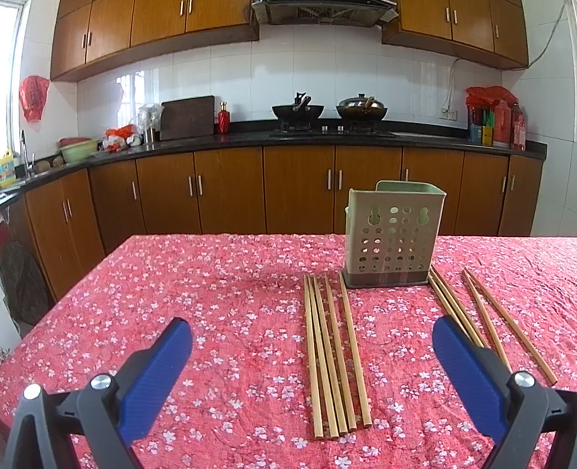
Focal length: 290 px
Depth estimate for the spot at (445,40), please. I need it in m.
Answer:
1.40
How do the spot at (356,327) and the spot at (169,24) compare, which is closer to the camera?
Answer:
spot at (356,327)
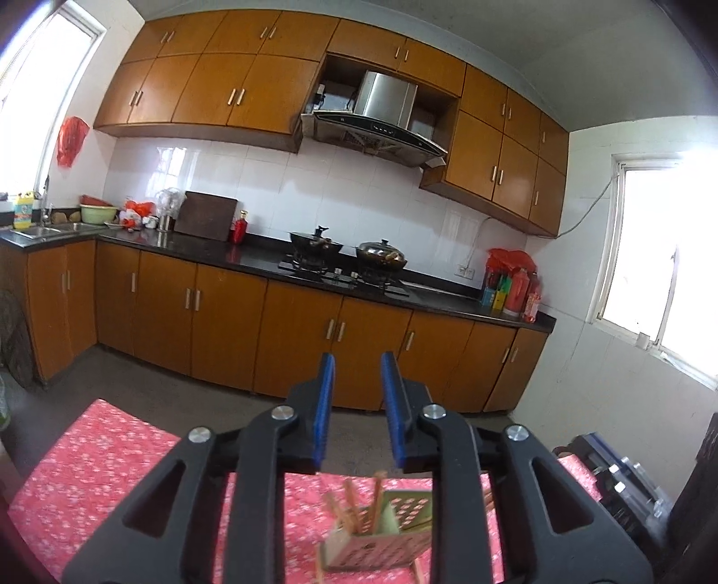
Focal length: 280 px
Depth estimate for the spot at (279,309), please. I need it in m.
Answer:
1.36
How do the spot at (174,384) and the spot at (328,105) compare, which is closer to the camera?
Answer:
spot at (174,384)
